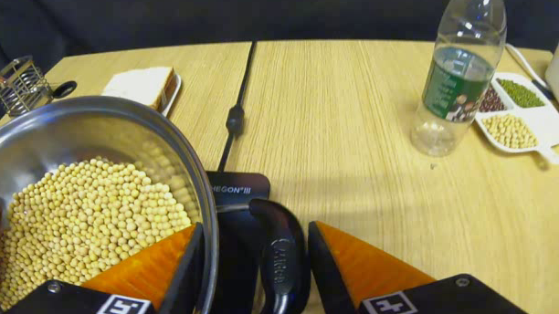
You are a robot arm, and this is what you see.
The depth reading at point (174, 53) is 48 cm.
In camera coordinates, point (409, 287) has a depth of 9 cm.
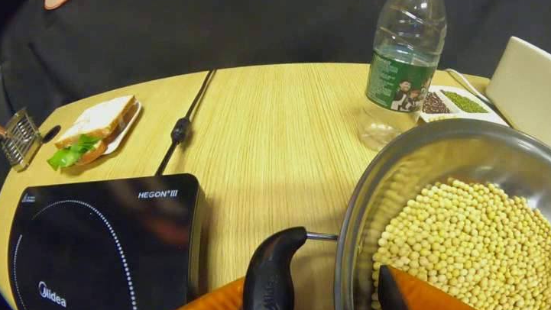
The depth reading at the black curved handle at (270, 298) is 9 cm.
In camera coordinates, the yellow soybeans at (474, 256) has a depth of 13 cm.
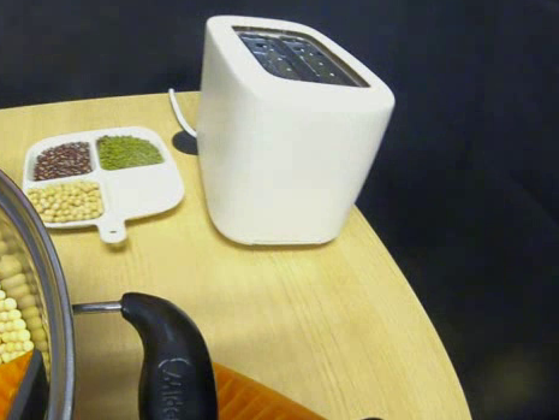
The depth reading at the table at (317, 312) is 29 cm.
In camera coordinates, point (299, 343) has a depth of 26 cm.
